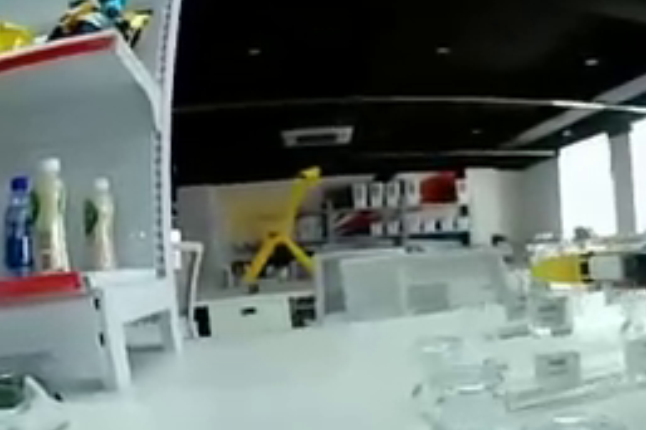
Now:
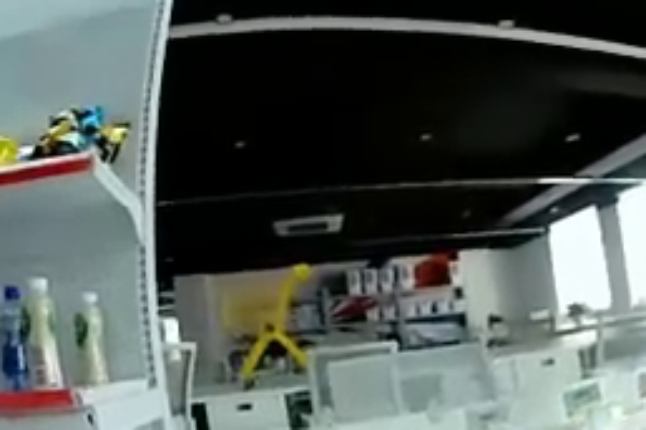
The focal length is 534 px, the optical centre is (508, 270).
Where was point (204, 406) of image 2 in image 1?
[207, 309]
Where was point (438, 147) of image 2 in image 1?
[455, 62]
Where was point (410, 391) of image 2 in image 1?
[417, 298]
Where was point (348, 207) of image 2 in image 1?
[358, 119]
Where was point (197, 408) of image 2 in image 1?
[200, 311]
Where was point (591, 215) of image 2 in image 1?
[602, 141]
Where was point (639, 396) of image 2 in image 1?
out of view
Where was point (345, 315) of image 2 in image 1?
[349, 228]
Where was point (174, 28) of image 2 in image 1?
out of view
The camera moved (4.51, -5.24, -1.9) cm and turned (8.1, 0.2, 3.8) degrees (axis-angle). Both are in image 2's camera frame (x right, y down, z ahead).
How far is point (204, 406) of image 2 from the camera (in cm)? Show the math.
In image 1: (207, 309)
Lens distortion: too large to triangulate
Depth by eye ≈ 213.7 cm
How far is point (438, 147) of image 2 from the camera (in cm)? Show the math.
In image 1: (455, 62)
Lens distortion: too large to triangulate
Depth by eye ≈ 488.9 cm
